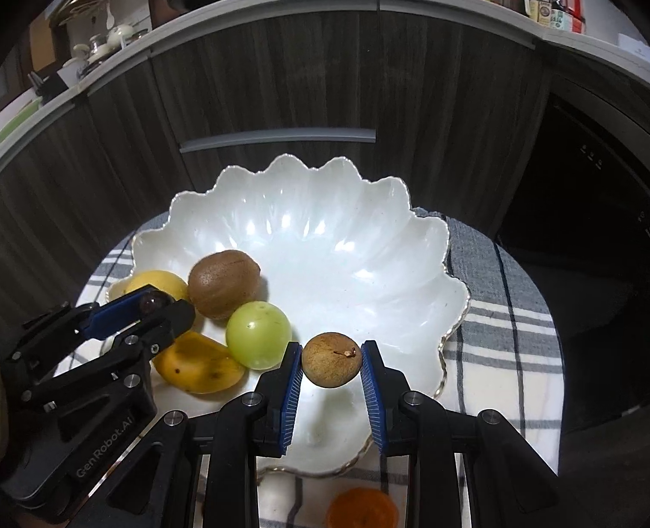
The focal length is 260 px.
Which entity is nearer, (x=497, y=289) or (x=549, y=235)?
(x=497, y=289)

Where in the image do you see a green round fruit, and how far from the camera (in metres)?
(258, 334), 0.165 metres

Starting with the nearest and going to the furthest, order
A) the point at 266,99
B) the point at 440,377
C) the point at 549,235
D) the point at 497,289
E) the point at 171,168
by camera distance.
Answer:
the point at 440,377 < the point at 497,289 < the point at 549,235 < the point at 266,99 < the point at 171,168

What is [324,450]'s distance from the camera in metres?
0.117

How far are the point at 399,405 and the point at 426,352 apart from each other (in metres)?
0.086

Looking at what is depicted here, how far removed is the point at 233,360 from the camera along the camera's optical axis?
0.175 meters

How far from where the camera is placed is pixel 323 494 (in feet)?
0.437

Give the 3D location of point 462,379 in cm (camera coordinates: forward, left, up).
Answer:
(17.8, -11.1, -9.2)

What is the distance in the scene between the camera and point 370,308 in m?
0.219

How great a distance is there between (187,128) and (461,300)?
810 mm

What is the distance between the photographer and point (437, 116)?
0.515 m

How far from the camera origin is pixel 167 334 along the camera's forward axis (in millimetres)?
112

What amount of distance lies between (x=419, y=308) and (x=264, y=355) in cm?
11.5

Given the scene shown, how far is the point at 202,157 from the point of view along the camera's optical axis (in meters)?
0.705

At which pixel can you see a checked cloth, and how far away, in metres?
(515, 327), 0.199 metres

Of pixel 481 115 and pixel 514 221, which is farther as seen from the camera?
pixel 514 221

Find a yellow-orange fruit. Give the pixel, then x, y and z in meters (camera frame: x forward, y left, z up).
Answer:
[200,368], at (0.157, 0.086, -0.070)

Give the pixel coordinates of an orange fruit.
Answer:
(363, 516)

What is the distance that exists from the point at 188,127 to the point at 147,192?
1.250 feet

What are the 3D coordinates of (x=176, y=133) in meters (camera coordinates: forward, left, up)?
(0.642, 0.454, 0.406)

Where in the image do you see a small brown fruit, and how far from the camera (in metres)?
[332,360], 0.105 metres

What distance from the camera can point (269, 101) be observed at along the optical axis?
56.2 centimetres
